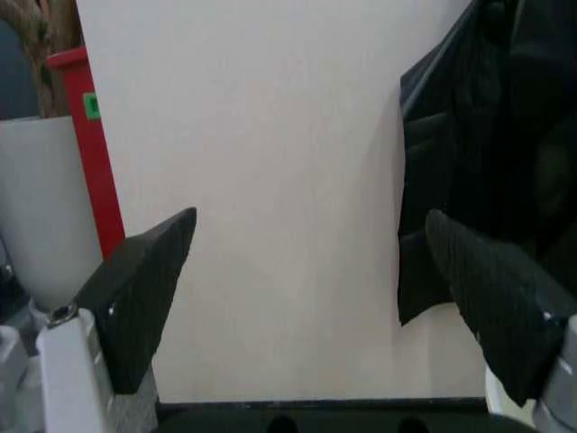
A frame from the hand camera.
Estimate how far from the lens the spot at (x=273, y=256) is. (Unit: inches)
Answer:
19.8 inches
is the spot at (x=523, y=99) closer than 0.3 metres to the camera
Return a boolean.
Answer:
false
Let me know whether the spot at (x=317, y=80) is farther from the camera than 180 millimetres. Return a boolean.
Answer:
true
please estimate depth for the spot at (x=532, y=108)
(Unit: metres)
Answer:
0.386 metres
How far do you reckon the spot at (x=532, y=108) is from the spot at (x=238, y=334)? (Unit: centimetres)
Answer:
52.0 centimetres
